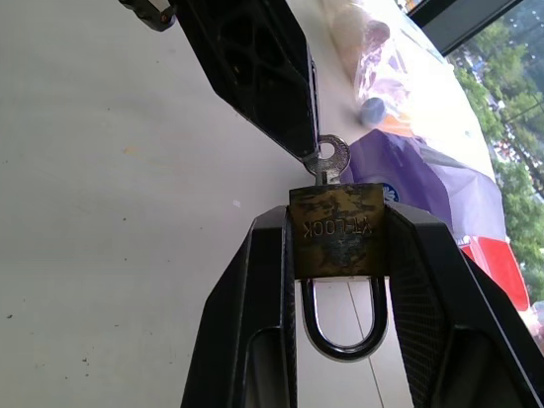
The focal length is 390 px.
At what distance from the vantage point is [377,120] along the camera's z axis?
1.244ft

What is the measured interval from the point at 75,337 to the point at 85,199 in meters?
0.07

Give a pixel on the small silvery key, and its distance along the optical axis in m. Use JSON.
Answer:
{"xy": [327, 155], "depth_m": 0.112}

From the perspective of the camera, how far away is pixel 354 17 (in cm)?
40.0

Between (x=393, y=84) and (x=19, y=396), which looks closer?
(x=19, y=396)

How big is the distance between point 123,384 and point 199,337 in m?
0.14

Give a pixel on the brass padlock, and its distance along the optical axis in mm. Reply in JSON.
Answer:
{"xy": [335, 229], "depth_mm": 94}

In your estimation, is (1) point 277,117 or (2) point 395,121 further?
(2) point 395,121

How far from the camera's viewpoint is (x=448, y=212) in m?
0.28

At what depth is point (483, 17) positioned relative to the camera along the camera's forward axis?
0.61m

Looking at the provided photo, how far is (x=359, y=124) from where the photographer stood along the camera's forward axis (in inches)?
15.28

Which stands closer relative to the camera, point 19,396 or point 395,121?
point 19,396

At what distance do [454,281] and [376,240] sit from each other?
1.17 inches

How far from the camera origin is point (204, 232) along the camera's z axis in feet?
0.81

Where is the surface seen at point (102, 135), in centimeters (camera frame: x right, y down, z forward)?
(-10.0, -4.0, 23.1)

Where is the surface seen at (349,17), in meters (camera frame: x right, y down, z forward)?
(0.081, -0.196, 0.403)

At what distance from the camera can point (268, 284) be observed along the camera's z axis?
0.07 m

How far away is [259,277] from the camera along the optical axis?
6.8 centimetres
